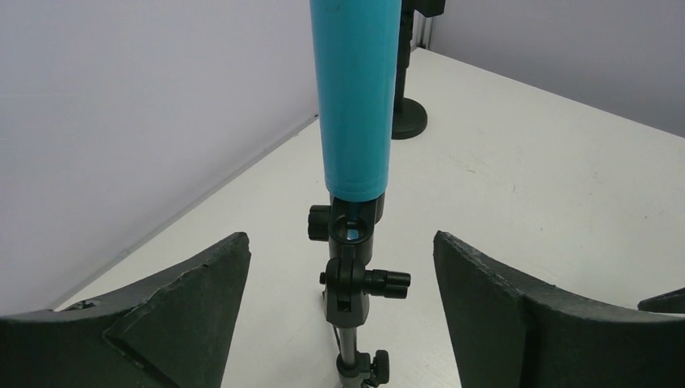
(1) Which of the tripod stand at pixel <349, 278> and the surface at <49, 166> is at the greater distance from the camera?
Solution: the surface at <49, 166>
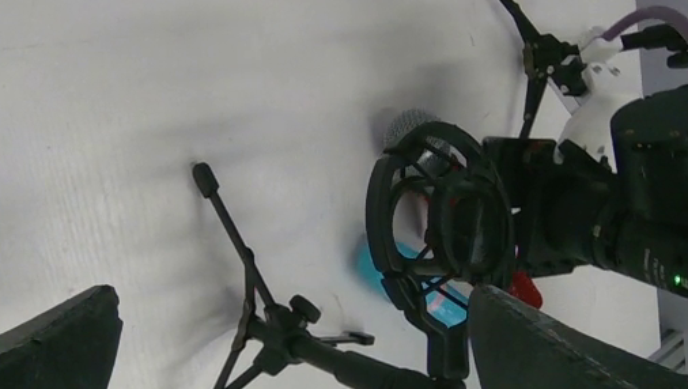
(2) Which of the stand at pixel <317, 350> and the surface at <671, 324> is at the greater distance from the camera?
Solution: the surface at <671, 324>
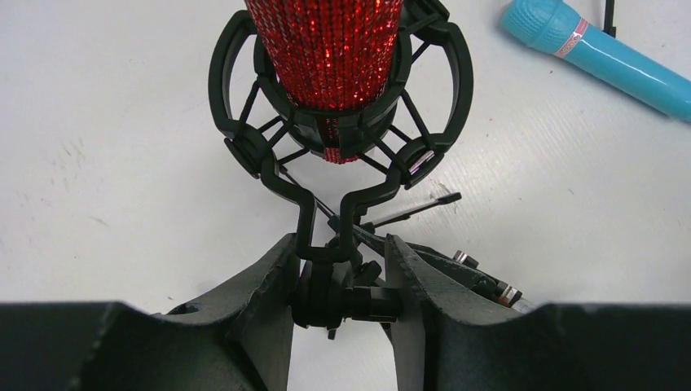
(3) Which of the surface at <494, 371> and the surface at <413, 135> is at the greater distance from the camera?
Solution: the surface at <413, 135>
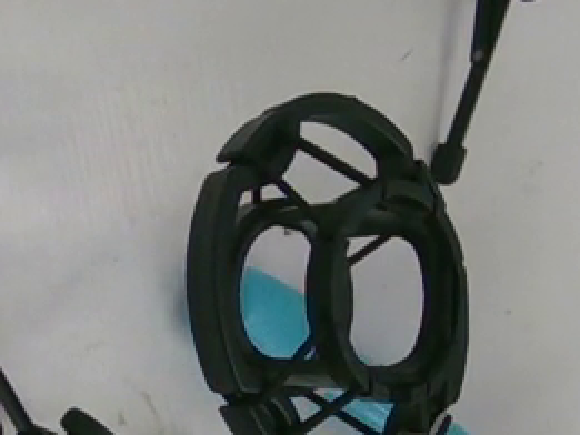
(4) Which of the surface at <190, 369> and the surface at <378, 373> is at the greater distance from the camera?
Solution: the surface at <190, 369>
